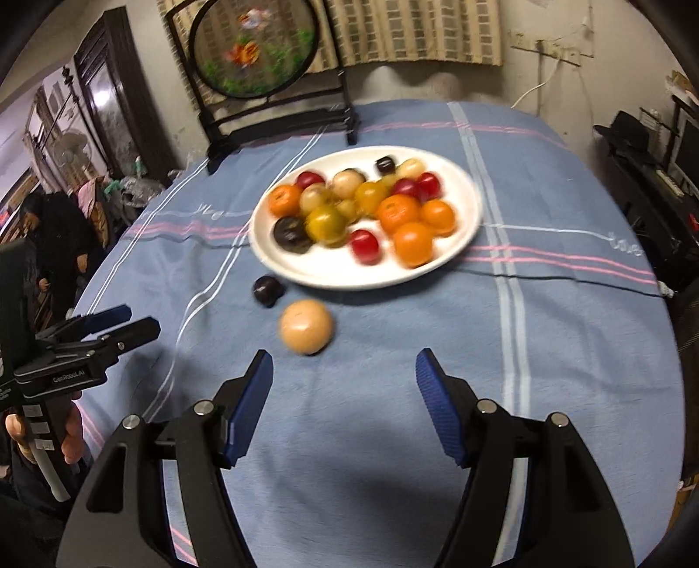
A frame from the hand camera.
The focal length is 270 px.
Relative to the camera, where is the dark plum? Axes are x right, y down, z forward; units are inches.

(-3.0, 0.2, 9.8)

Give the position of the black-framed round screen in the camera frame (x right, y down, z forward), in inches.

(-7.1, -16.7, 17.4)

